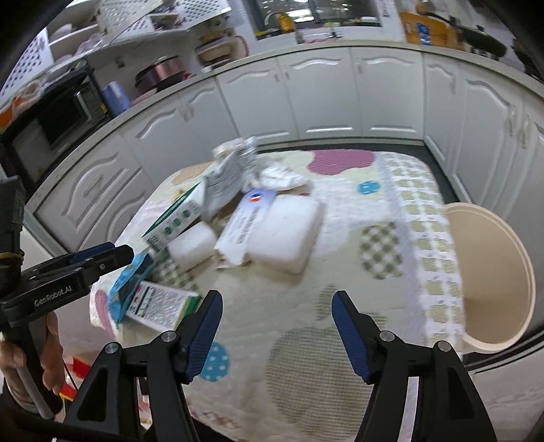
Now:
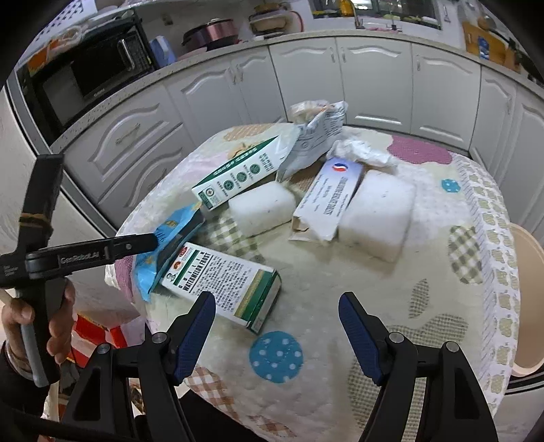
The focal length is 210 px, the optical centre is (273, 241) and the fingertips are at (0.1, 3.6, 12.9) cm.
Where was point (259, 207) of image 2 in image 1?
[188, 246]
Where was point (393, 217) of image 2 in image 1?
[292, 235]
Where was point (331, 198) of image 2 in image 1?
[243, 228]
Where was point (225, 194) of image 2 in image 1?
[167, 238]
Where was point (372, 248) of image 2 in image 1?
[276, 265]
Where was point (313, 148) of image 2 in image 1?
[227, 187]
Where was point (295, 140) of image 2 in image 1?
[205, 187]
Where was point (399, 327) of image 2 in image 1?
[308, 329]
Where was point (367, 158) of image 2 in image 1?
[273, 185]
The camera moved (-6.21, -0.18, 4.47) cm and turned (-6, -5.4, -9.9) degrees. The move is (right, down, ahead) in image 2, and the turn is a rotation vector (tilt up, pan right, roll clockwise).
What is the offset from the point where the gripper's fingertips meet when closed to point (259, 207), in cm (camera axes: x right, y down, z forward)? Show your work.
Same point in image 1: (188, 246)
Lens distortion: too large to triangulate
Estimated depth ≈ 19.2 cm
Right of the camera = (x - centre x) × depth / focal length = (259 - 273) × 19.2 / 210 = -1.3 cm
Down from the camera = (y - centre y) × depth / focal length = (207 - 241) × 19.2 / 210 = -3.1 cm
From the fingertips = (right, down, depth) - fingertips = (-1.3, -3.1, 19.2) - (0.1, 3.6, 12.9) = (-1.4, -6.7, 6.3) cm
Is that point where the fingertips would close? no
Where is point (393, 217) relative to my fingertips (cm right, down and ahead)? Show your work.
Same point in image 1: (292, 235)
Lens distortion: too large to triangulate
Estimated depth ≈ 15.5 cm
Right of the camera ≈ 10.1 cm
Down from the camera ≈ -2.0 cm
From the fingertips = (right, down, depth) - fingertips = (10.1, -2.0, 15.5) - (0.1, 3.6, 12.9) = (10.0, -5.6, 2.6) cm
Is that point where the fingertips would close? no
